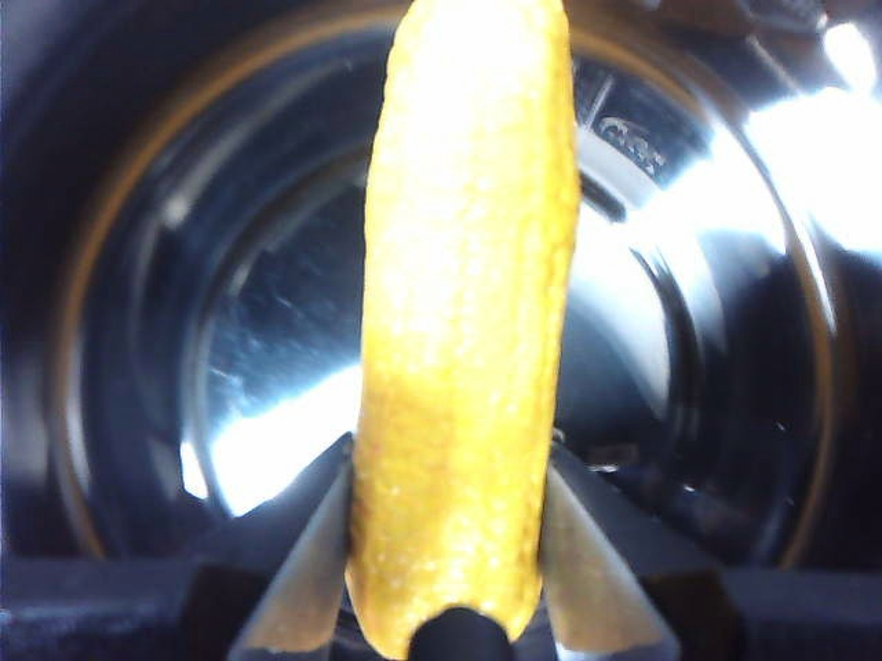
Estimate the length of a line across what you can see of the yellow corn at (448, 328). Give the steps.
Actual span ≈ 3.2 cm
Edge pixels: (362, 324), (561, 334)
Span in the image = √((561 − 362)² + (334 − 324)²) = 199 px
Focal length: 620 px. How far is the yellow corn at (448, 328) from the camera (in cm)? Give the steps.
Distance from the camera = focal length × actual span / span in the image = 620 × 3.2 / 199 = 10.0 cm
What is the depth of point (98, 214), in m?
0.140
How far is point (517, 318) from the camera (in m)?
0.095
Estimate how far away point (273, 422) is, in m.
0.176
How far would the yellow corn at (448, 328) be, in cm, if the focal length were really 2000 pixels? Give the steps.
Distance from the camera = focal length × actual span / span in the image = 2000 × 3.2 / 199 = 32.2 cm
